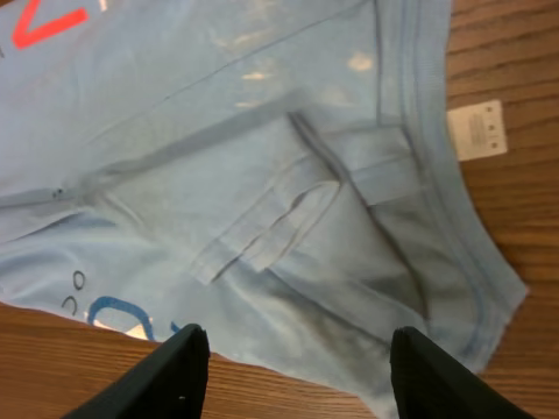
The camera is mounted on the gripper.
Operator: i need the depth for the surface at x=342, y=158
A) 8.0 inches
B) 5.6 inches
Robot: A)
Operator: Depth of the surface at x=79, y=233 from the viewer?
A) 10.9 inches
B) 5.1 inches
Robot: A)
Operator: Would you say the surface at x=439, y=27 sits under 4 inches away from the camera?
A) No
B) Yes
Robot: A)
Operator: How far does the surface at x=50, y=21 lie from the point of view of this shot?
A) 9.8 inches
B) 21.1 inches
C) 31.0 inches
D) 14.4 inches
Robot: A)
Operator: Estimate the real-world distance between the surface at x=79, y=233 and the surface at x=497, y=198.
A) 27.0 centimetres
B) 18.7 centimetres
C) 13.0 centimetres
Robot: A)
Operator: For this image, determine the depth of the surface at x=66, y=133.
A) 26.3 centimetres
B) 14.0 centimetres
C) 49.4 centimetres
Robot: A)
